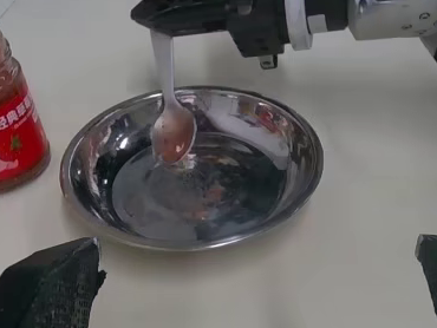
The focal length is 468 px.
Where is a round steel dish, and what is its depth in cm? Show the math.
Position in the image: (292, 196)
Opposite edges: (62, 187), (321, 150)
Span in pixels = √((321 - 62)² + (187 - 150)²) = 262 px
Real span ≈ 13.7 cm
Depth = focal length · real span / span in pixels = 468 · 13.7 / 262 = 24.5 cm
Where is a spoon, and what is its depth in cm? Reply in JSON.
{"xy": [170, 112], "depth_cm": 28.8}
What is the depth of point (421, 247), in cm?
10.5
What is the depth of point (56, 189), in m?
0.272
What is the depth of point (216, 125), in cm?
28.9
